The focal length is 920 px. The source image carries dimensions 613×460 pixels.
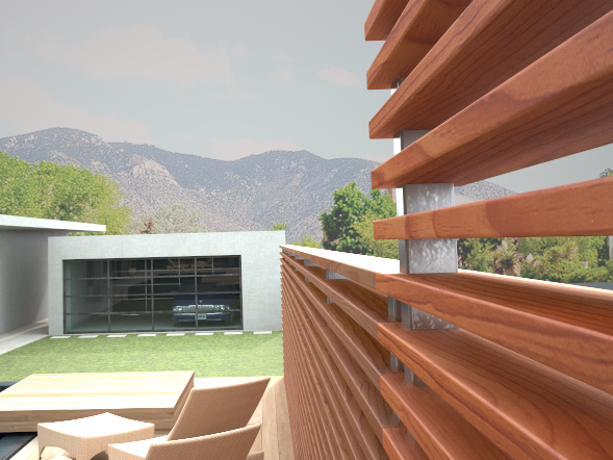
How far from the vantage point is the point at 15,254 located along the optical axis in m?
27.9

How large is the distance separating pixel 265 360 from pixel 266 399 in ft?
28.1

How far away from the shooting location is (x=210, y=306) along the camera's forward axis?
26.3 meters

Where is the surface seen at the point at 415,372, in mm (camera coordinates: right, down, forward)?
(136, 177, 1194)

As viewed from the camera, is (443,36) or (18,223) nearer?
(443,36)

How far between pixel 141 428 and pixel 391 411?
6329mm

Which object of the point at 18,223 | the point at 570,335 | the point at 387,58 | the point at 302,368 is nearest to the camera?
the point at 570,335

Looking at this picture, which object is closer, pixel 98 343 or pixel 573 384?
pixel 573 384

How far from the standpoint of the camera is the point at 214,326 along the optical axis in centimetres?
2631

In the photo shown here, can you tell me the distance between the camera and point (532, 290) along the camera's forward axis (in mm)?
947

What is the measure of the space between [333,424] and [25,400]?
7208mm

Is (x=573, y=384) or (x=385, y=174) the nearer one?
(x=573, y=384)

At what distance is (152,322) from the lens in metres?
26.2

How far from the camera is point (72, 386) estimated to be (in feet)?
33.7

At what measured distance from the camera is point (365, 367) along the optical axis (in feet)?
5.91

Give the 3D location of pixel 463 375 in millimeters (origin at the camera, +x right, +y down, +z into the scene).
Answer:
(159, 147, 978)

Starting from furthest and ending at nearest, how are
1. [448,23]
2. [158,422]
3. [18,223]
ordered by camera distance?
[18,223] > [158,422] > [448,23]

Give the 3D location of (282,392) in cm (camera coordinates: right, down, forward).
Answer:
(-30, 192, 1117)

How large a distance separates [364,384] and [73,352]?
2039cm

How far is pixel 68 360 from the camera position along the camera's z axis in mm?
19851

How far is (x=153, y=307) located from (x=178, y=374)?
605 inches

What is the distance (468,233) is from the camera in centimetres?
85

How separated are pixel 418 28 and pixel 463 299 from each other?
40 cm
